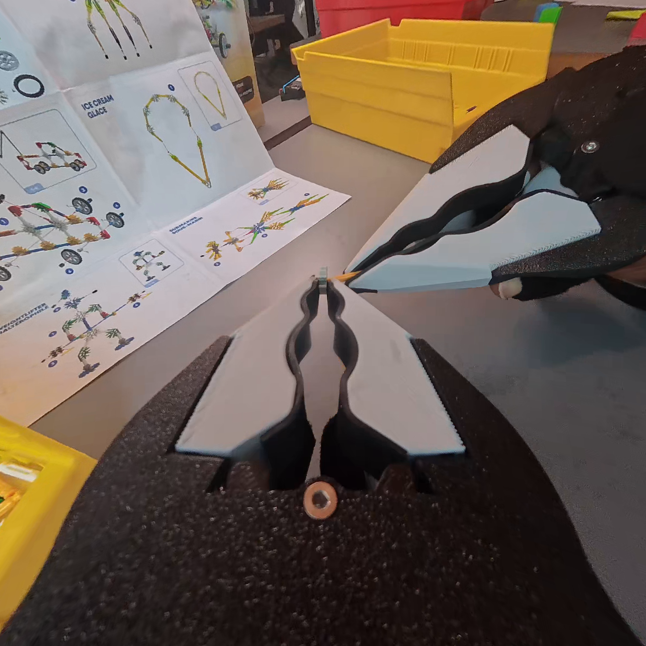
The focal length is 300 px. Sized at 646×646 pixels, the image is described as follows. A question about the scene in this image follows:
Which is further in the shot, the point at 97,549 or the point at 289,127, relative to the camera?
the point at 289,127

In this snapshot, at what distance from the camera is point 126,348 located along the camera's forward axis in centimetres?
25.4

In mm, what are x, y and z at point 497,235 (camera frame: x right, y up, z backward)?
(75, 38, -125)

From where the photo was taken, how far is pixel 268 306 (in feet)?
0.874

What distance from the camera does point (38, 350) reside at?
0.262 meters

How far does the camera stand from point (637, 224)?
0.108m

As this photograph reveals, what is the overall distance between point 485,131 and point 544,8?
656mm

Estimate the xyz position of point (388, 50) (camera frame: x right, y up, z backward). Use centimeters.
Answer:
(12.1, 49.7, -52.1)

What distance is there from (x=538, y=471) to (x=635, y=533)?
0.158 m

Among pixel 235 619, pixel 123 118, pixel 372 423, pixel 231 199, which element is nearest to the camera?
pixel 235 619

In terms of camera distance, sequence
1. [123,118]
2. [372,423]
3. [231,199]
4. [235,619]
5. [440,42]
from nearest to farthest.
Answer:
[235,619] < [372,423] < [123,118] < [231,199] < [440,42]

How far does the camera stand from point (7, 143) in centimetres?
25.2

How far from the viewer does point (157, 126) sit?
0.327 metres

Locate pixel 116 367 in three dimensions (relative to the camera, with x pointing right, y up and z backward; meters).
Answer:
(-0.167, -0.036, -0.243)

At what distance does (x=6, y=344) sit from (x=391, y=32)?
705 mm

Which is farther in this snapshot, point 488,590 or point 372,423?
point 372,423

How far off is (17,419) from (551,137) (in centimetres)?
37.3

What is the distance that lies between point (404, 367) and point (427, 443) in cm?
2.4

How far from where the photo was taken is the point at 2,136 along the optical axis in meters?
0.248

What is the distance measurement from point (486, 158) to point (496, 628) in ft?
0.522

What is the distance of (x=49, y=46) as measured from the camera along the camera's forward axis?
251 mm

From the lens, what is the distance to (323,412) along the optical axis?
202mm

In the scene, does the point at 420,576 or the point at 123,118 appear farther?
the point at 123,118
